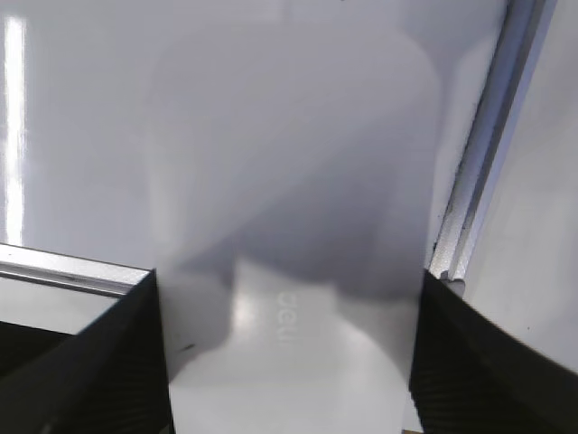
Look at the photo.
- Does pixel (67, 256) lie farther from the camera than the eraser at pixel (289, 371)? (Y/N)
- Y
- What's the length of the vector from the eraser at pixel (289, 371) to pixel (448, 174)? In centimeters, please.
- I'd say 14.7 cm.
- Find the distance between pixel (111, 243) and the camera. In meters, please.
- Roughly 0.240 m from the viewpoint.
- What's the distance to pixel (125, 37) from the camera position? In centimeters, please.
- Maybe 20.9 cm.
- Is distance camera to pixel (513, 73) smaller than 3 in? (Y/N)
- N
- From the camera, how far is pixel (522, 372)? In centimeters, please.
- Maybe 7.1 cm.
